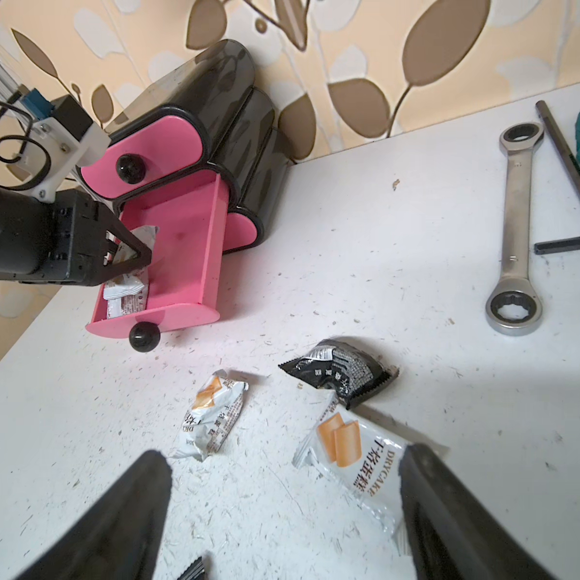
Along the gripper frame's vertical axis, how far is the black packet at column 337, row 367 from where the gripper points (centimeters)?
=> 7.2 centimeters down
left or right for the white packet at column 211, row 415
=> left
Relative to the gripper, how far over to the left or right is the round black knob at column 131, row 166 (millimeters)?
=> 169 millimeters to the left
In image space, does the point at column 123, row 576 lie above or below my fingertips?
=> below
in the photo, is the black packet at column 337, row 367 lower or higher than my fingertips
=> higher
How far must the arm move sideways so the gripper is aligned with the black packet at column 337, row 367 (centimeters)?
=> 4.3 centimeters to the right
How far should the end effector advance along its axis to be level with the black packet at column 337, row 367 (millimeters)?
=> 130 millimeters
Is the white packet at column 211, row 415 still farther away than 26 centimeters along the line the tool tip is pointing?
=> no
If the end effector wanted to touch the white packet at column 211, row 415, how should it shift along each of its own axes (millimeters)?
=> 59 millimeters to the left, then 132 millimeters down, then 141 millimeters forward
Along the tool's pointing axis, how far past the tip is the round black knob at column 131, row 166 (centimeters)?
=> 32.0 centimeters
